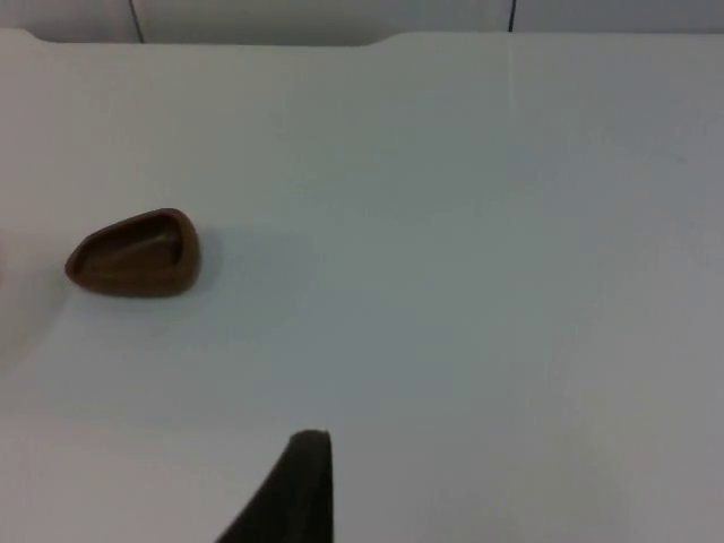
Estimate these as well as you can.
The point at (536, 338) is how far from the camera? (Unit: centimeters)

approximately 47 centimeters

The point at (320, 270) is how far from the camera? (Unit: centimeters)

approximately 52 centimeters

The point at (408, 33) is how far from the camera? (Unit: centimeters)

approximately 73 centimeters

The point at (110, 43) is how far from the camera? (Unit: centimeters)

approximately 77 centimeters

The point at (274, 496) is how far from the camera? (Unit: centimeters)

approximately 9 centimeters

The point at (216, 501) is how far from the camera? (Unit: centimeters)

approximately 41 centimeters

